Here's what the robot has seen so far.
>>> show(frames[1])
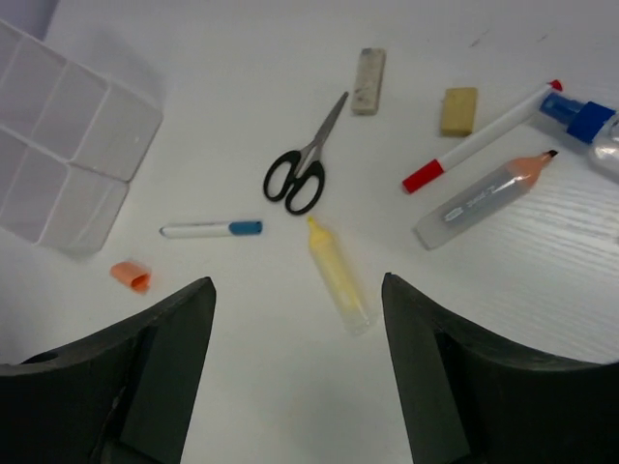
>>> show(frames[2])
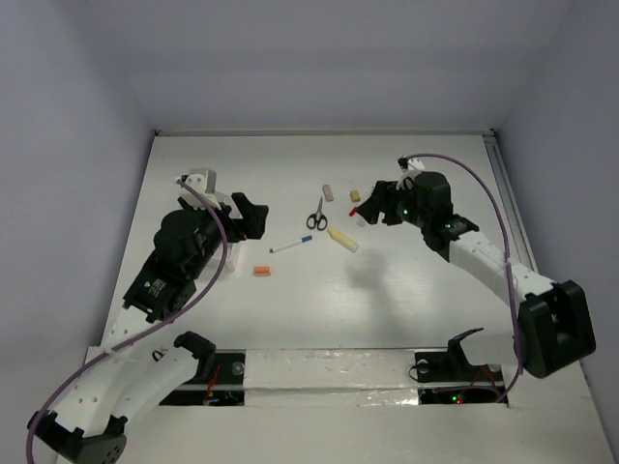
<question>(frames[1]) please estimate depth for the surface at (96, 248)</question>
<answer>44.0 centimetres</answer>
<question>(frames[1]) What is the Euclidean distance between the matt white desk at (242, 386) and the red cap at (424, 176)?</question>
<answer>23.0 centimetres</answer>
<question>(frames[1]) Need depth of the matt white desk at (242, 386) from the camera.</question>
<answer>32.9 centimetres</answer>
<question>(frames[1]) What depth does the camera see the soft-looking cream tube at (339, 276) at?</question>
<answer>29.4 centimetres</answer>
